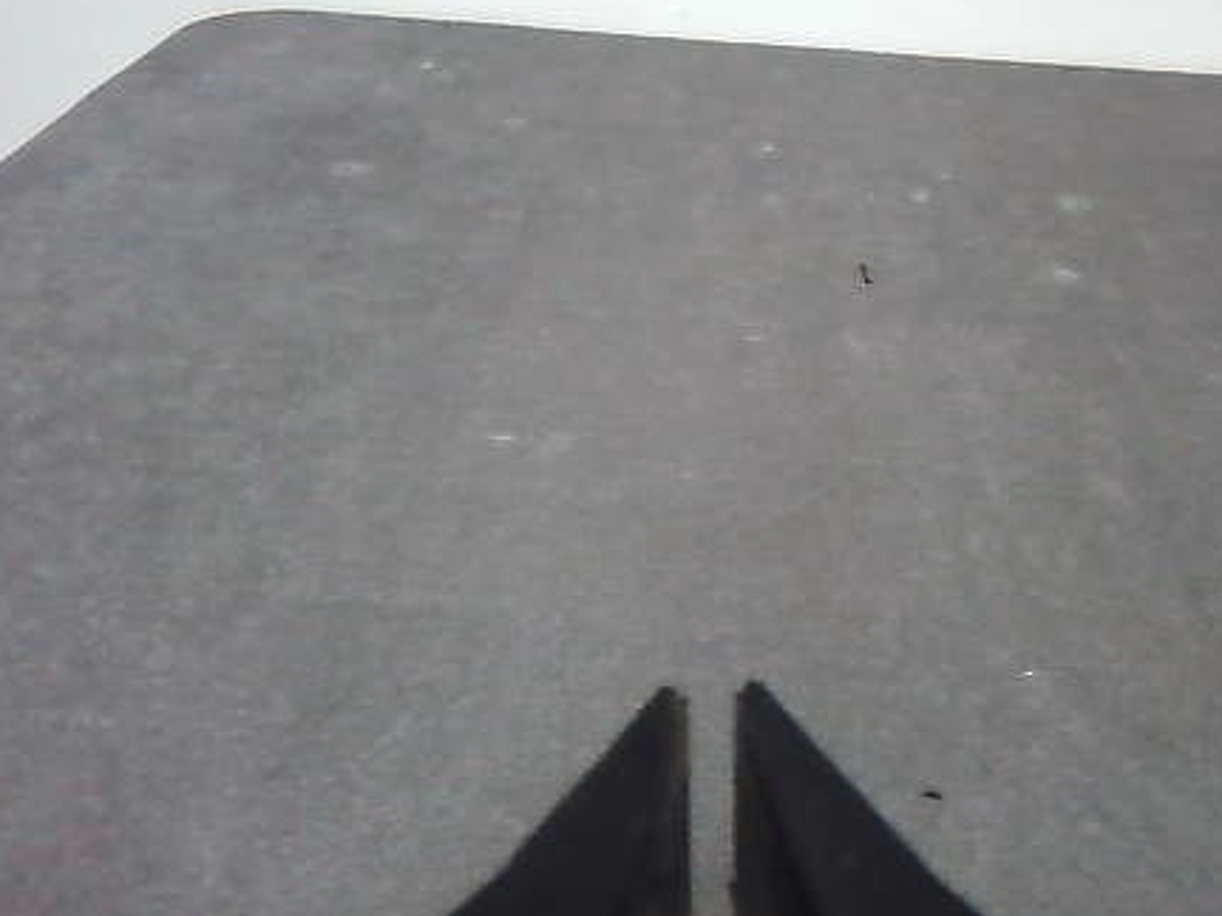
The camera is two hundred eleven millimetres above the tabletop.
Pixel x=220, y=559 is zero millimetres above the tabletop.
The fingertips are one hundred nineteen millimetres off the tabletop.
